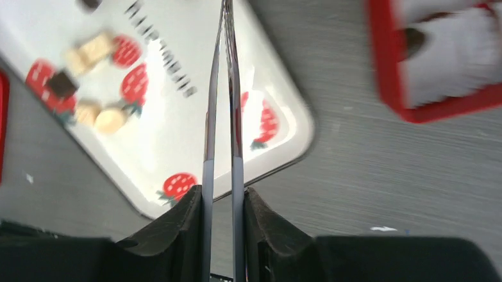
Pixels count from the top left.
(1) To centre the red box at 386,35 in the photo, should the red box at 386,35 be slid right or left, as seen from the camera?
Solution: left
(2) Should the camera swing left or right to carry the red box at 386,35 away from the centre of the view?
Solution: left
